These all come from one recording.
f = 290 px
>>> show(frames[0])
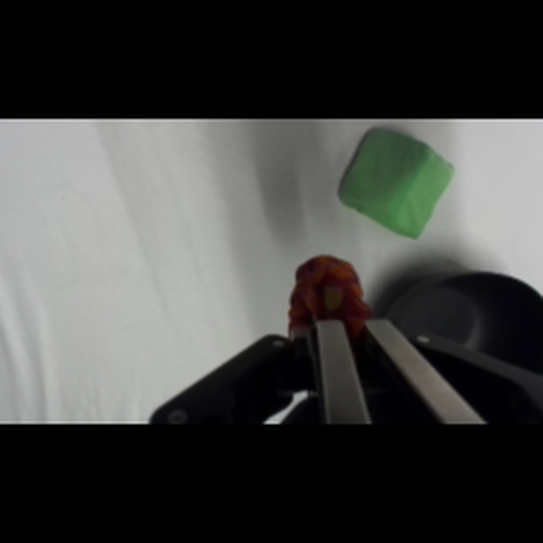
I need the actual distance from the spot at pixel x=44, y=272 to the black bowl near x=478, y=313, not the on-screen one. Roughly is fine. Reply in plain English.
From the spot at pixel x=44, y=272 to the black bowl near x=478, y=313 it is 52 centimetres.
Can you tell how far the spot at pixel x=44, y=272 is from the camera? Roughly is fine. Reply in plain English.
Looking through the camera, the spot at pixel x=44, y=272 is about 35 centimetres away.
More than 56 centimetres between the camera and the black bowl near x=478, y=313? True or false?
False.
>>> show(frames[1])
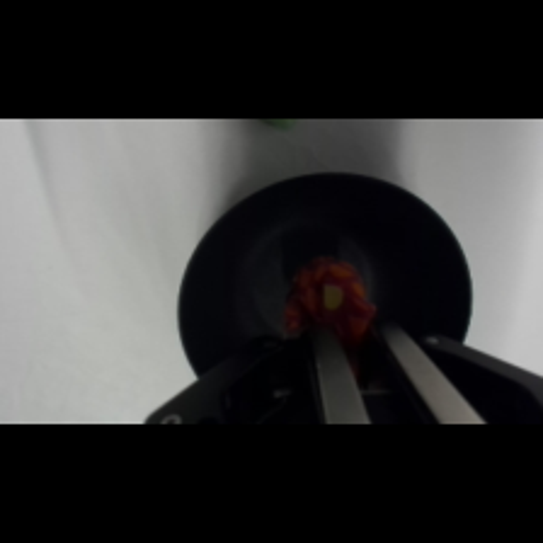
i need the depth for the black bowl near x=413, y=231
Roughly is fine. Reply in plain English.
From where the picture was taken, the black bowl near x=413, y=231 is about 18 centimetres away.
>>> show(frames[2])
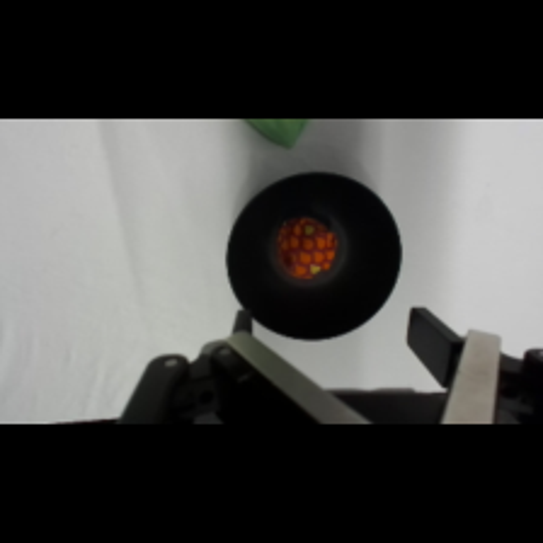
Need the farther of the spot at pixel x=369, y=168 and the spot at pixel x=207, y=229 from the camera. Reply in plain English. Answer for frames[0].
Between the spot at pixel x=369, y=168 and the spot at pixel x=207, y=229, the one lying at greater depth is the spot at pixel x=207, y=229.
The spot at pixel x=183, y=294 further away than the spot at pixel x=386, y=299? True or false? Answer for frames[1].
False.
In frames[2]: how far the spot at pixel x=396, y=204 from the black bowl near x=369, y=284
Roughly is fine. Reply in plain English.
The straight-line distance between the spot at pixel x=396, y=204 and the black bowl near x=369, y=284 is 10 centimetres.
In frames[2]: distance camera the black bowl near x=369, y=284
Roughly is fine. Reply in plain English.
From the lens, the black bowl near x=369, y=284 is about 33 centimetres away.
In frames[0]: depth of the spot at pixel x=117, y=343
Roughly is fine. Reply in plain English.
The picture puts the spot at pixel x=117, y=343 at a depth of 37 centimetres.
